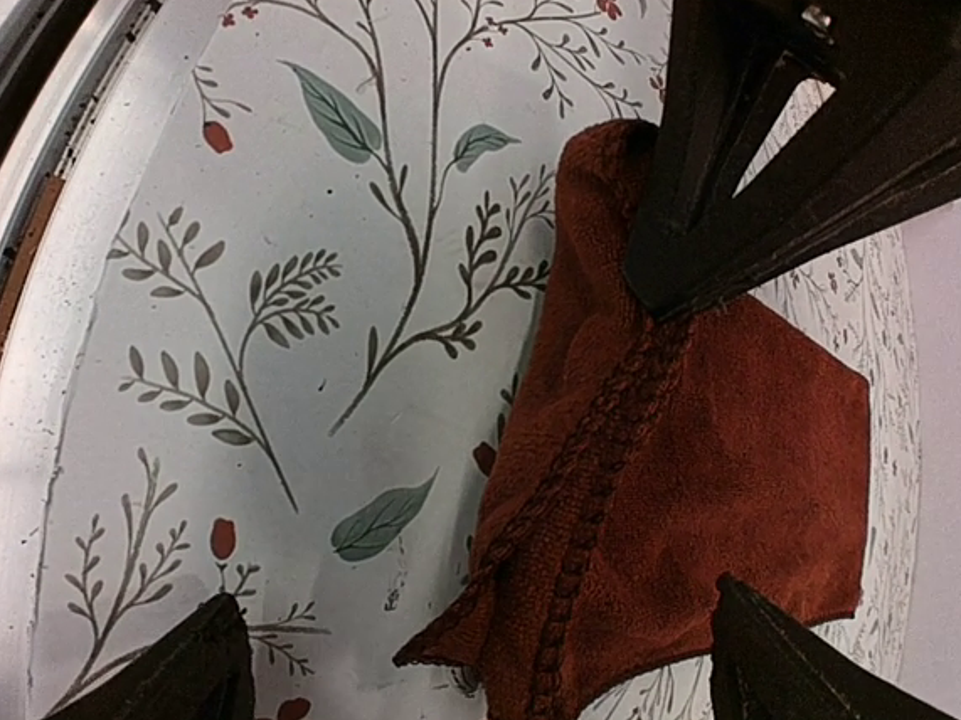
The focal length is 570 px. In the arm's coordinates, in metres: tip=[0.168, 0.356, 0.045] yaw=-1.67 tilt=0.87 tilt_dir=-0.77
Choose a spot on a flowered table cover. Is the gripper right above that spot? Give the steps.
Flowered table cover: pixel (290, 397)
Spot straight below the gripper: (433, 607)
Offset right in the picture ≈ -0.022 m
Offset up in the picture ≈ 0.044 m
Picture right, in the arm's axes = (cos(yaw), sin(yaw)) = (cos(-1.67), sin(-1.67)) = (-0.099, -0.995)
Picture up, in the arm's axes = (-sin(yaw), cos(yaw)) = (0.995, -0.099)
Move = offset right × picture right + offset up × picture up = -0.022 × (-0.099, -0.995) + 0.044 × (0.995, -0.099) = (0.046, 0.018) m
Target = tip + move = (0.168, 0.356) + (0.046, 0.018) = (0.214, 0.374) m
Distance to move = √(0.046² + 0.018²) = 0.049 m
Lined up (within 0.02 m)? 0.049 ≥ 0.02, so no
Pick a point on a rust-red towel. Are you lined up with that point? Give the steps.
Rust-red towel: pixel (675, 456)
Spot straight below the gripper: (433, 607)
Offset right in the picture ≈ 0.097 m
Offset up in the picture ≈ 0.028 m
Picture right, in the arm's axes = (cos(yaw), sin(yaw)) = (cos(-1.67), sin(-1.67)) = (-0.099, -0.995)
Picture up, in the arm's axes = (-sin(yaw), cos(yaw)) = (0.995, -0.099)
Move = offset right × picture right + offset up × picture up = 0.097 × (-0.099, -0.995) + 0.028 × (0.995, -0.099) = (0.018, -0.099) m
Target = tip + move = (0.168, 0.356) + (0.018, -0.099) = (0.186, 0.257) m
Distance to move = √(0.018² + (-0.099)²) = 0.101 m
Lined up (within 0.02 m)? 0.101 ≥ 0.02, so no
